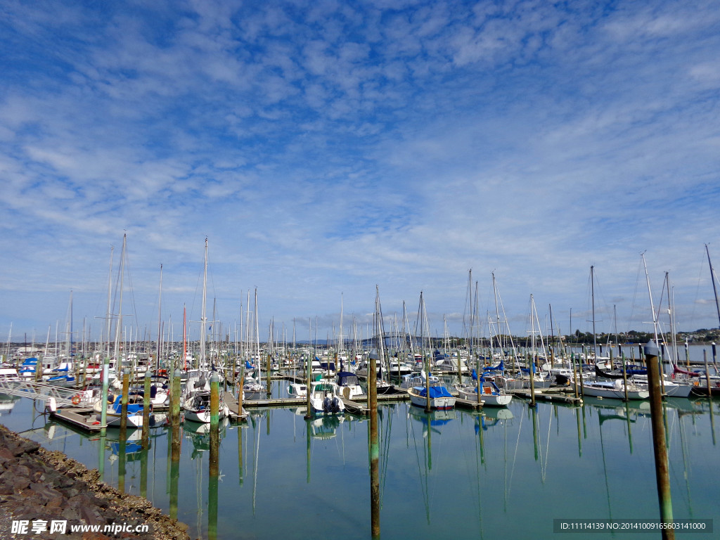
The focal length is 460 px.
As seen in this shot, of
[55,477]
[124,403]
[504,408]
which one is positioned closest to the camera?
[55,477]

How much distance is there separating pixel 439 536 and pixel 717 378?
49902 mm

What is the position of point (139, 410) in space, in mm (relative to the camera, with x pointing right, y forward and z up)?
(-16291, 34125, -10367)

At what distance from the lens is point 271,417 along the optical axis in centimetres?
3959

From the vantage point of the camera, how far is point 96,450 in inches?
1096

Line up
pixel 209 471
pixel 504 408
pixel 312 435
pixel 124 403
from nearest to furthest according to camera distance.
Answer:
pixel 209 471 < pixel 124 403 < pixel 312 435 < pixel 504 408

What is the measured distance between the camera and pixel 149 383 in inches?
1131

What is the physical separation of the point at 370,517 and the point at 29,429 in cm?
2936

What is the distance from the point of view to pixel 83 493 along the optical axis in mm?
15367

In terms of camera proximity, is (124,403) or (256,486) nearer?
(256,486)

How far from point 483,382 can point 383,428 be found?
17298 millimetres

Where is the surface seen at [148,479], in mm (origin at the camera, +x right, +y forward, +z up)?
(-10359, 22562, -10221)

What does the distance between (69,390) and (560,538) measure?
116ft

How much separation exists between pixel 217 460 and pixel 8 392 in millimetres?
24115

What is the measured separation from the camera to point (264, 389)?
181 feet

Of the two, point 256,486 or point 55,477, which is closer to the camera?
point 55,477

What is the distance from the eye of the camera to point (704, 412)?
39.8 metres

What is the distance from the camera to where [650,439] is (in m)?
31.5

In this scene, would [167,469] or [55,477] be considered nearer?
[55,477]

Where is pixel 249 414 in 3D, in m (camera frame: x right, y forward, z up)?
(-9.59, 40.00, -12.52)

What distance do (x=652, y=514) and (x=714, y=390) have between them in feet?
122

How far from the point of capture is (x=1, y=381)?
3584 cm

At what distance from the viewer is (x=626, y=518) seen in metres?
18.1
